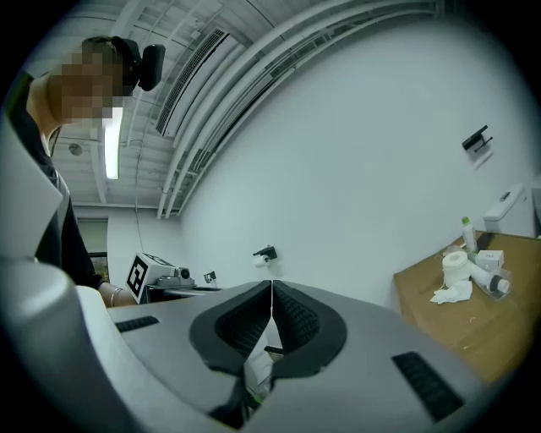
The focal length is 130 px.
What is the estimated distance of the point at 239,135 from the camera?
1.329m

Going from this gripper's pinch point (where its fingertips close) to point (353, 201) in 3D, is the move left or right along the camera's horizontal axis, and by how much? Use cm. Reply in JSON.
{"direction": "right", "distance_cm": 49.4}

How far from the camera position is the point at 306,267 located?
0.854 meters

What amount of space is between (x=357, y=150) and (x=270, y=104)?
101.7 centimetres

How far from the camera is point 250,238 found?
117.7 cm

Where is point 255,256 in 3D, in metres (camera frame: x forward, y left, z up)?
(1.099, 0.143, -0.341)

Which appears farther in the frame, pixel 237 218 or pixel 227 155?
pixel 227 155

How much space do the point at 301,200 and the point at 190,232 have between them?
213.8 cm

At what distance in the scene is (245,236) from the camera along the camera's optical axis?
1.220 m

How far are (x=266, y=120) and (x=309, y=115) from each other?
466 mm

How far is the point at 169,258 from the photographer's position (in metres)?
2.036

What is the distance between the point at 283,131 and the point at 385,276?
1287 mm

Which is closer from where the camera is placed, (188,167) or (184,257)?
(188,167)

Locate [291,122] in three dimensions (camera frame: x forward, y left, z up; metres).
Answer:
(0.928, -0.164, 0.815)

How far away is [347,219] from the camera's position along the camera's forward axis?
0.705 meters

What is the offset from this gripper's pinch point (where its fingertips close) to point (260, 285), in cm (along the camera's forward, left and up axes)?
(-0.7, 0.2, -0.3)

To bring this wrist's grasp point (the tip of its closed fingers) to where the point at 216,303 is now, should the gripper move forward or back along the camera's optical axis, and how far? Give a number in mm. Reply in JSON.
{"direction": "back", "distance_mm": 45}

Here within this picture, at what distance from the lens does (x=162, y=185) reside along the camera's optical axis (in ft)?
6.384

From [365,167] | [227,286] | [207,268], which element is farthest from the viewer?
[207,268]

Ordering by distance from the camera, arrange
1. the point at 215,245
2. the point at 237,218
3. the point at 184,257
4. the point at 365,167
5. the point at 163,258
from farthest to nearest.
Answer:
the point at 184,257, the point at 163,258, the point at 215,245, the point at 237,218, the point at 365,167

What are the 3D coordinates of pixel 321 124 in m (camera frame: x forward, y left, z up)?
(0.779, -0.365, 0.686)

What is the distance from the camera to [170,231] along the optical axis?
89.97 inches

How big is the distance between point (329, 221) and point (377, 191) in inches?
13.33

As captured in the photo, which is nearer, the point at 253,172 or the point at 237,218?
the point at 253,172

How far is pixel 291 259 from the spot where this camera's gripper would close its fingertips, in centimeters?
87.4

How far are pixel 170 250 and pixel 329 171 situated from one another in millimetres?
2913

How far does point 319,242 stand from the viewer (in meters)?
0.804
